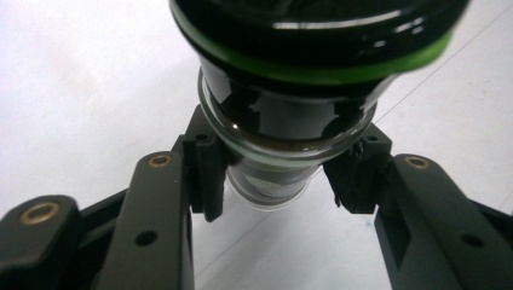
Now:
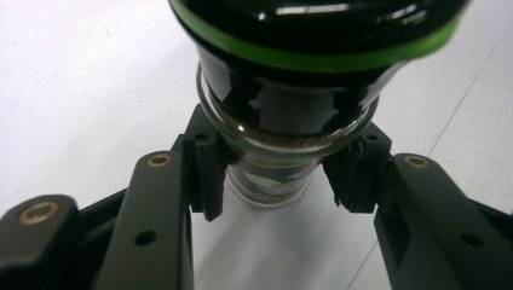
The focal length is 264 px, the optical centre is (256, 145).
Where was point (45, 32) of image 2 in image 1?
out of view
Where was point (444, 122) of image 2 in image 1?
[491, 21]
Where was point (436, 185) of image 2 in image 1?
on the gripper
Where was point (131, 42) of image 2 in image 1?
out of view
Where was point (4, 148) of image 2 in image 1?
out of view
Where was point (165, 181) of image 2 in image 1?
on the gripper
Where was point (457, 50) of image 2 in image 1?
out of view
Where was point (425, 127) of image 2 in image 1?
[479, 21]
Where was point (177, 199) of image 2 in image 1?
on the gripper
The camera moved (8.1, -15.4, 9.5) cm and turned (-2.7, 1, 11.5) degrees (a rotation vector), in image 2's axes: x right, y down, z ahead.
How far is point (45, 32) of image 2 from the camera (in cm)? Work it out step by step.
Match in image 1: out of view, so can't triangulate
Estimated depth ≈ 16.5 cm
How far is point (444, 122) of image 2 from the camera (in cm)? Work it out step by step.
Match in image 1: (491, 21)
Lens distortion: small
With the camera's turn undone = (491, 21) rotated by (2.7, -1, -11.5) degrees = (458, -38)
Parallax in y = -38 - 122 = -160 px
Pixels from centre = -38 - 145 = -183 px
Depth = (focal length · move down - pixels from centre · move ahead) / parallax = (264 · (-15.4) - (-183) · 9.5) / (-160) = (-4065.6 - (-1738.5)) / (-160) = -2327.1 / (-160) = 14.5 cm
